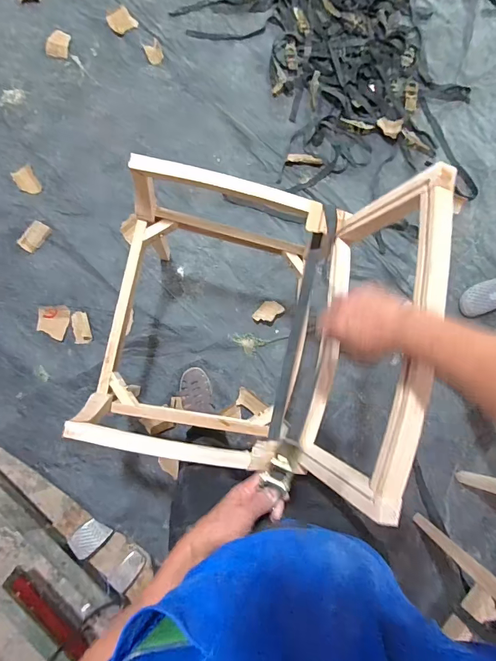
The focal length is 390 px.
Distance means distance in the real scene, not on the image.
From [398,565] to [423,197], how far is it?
1.311m

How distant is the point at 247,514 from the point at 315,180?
4.038ft

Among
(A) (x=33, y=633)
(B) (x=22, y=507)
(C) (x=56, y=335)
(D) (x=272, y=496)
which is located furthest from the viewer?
(C) (x=56, y=335)

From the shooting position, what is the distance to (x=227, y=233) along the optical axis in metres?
1.031

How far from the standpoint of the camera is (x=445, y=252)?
0.536m

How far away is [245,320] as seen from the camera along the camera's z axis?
4.501 ft

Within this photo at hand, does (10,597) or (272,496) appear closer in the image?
(272,496)

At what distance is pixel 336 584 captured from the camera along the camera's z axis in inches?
13.31

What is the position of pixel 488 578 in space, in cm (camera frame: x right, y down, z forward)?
(61.2, 63.3, 99.5)

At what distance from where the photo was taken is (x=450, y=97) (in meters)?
1.471

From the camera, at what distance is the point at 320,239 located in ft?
2.750

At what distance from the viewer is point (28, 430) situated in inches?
50.17

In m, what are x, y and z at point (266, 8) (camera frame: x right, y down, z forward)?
(0.069, -1.196, 1.452)

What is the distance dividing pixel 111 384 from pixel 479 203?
143.0 cm

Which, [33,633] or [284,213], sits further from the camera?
[284,213]

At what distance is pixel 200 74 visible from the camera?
4.703 ft

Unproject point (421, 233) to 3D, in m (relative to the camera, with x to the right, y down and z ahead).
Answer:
(0.251, -0.140, 0.562)

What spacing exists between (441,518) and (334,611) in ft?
4.118

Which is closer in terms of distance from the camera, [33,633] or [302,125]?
[33,633]

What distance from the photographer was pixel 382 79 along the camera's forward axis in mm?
1423

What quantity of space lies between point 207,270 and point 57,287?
510 mm

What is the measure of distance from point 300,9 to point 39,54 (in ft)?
3.172

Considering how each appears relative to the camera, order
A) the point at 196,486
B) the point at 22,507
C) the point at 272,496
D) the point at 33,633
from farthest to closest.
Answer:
the point at 22,507 > the point at 33,633 > the point at 196,486 > the point at 272,496
